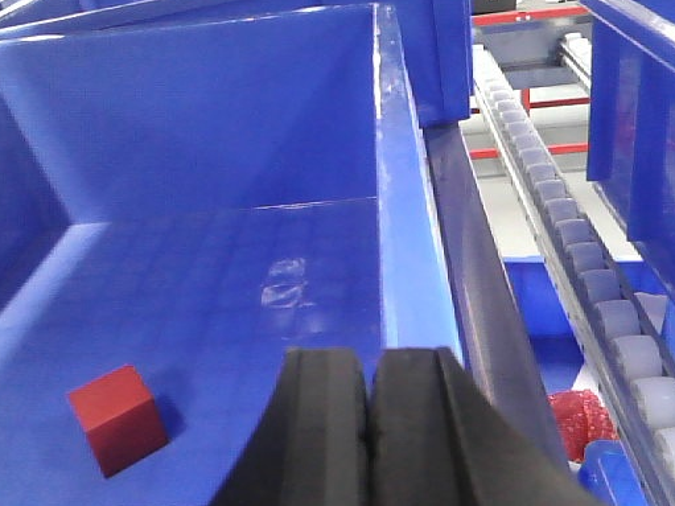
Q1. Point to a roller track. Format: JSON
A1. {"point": [603, 303]}

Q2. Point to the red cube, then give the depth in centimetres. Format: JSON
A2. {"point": [118, 416], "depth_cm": 34}

